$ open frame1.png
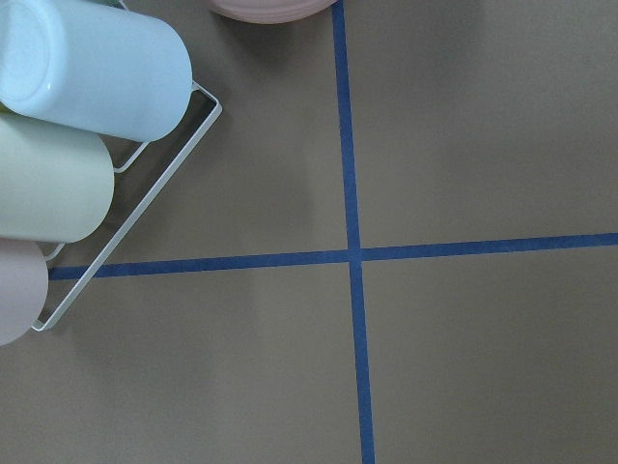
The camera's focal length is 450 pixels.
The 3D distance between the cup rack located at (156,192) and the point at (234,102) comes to 9.5cm.
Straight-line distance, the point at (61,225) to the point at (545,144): 35.0cm.
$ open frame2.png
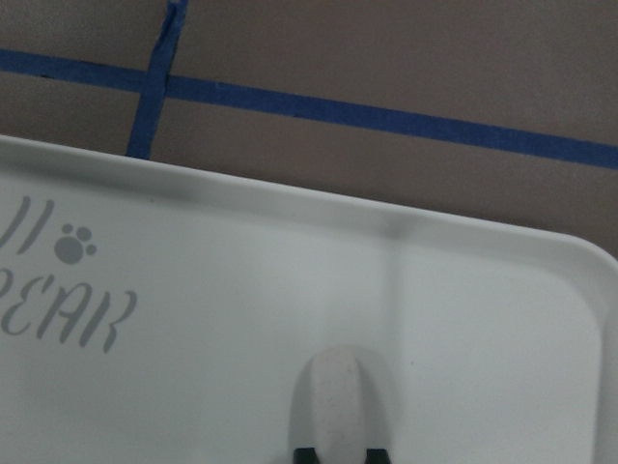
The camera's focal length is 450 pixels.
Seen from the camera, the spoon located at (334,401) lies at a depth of 15.8cm.
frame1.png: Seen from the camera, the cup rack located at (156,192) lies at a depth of 35.8cm.
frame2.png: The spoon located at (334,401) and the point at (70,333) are 10.2cm apart.
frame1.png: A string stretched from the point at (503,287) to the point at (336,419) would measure 16.6cm.
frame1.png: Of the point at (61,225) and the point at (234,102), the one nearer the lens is the point at (61,225).
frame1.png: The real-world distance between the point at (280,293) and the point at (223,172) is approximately 10.7cm.
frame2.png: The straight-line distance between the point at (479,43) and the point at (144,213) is 15.7cm.
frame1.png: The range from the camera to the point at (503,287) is 35.2cm.
